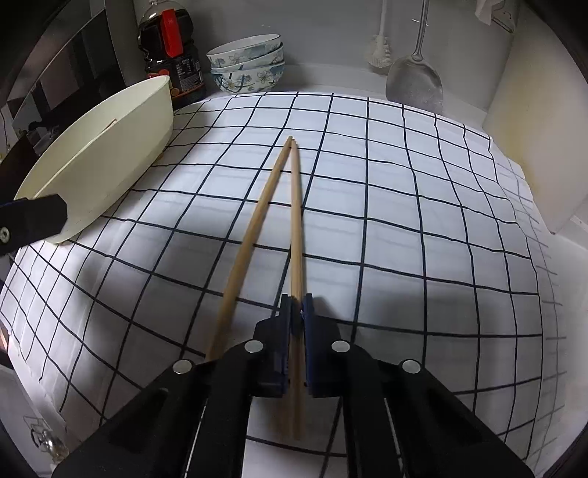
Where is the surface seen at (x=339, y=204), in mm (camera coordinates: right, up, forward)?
(34, 35, 168)

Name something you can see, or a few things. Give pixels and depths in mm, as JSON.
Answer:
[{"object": "checked cloth", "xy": [404, 221], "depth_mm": 159}]

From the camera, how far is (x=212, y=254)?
0.484 feet

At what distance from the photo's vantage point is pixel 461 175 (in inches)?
7.60

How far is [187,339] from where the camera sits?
0.384ft

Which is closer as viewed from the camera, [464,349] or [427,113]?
[464,349]

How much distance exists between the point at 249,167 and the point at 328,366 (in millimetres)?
178

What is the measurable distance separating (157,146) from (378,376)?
27.0cm

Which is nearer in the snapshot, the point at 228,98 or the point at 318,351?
the point at 318,351

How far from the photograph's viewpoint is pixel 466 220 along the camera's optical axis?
0.158m

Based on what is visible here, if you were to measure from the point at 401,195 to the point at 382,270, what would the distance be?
7.7cm

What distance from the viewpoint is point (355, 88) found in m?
0.319

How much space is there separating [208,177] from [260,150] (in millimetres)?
58

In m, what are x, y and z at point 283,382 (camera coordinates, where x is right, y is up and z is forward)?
(-0.004, -0.043, 0.065)

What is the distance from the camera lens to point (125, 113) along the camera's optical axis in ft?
0.420

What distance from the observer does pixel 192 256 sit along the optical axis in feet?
0.482

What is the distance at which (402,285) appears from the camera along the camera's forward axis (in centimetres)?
13.3

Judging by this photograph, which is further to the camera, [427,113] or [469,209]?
[427,113]
